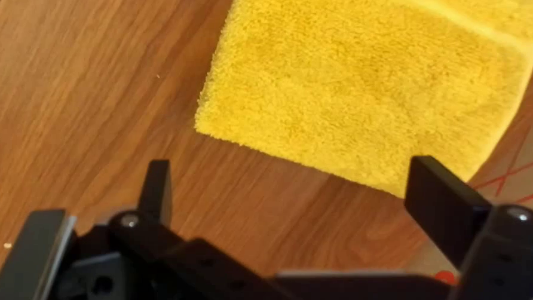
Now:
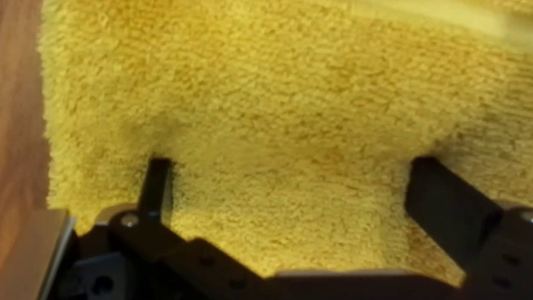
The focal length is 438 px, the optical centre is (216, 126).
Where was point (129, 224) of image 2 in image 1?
on the gripper
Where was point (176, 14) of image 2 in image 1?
[299, 48]
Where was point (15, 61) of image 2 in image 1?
[196, 54]
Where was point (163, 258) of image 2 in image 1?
on the gripper
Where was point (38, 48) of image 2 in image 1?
[216, 50]
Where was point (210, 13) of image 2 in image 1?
[316, 51]
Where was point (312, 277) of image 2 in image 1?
on the gripper
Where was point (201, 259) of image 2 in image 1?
on the gripper
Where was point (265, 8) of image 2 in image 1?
[345, 55]
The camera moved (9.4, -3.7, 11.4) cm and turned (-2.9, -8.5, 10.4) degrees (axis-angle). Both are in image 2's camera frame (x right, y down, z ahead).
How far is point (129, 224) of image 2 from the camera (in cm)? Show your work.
Match in image 1: it moves with the camera, so can't triangulate
Depth ≈ 11.2 cm
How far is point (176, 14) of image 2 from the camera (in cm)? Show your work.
Match in image 1: (299, 48)
Lens distortion: small
Corrected for the turn = (299, 48) rotated by (2.9, 8.5, -10.4) degrees = (351, 1)
Parallax in x = 351 - 176 = 175 px
Pixels from centre = 351 - 216 = 135 px
Depth = (focal length × move right - pixels from centre × move ahead) / parallax = (438 × 9.4 - 135 × 11.4) / 175 = (4117.2 - 1539) / 175 = 2578.2 / 175 = 14.7 cm
